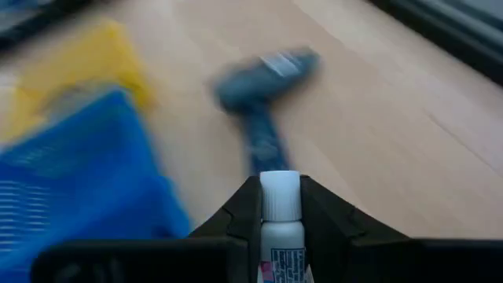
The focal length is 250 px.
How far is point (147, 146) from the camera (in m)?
0.21
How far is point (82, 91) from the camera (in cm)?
28.4
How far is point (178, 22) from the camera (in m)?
0.38
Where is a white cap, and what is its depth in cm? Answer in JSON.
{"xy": [280, 181], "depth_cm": 9.1}
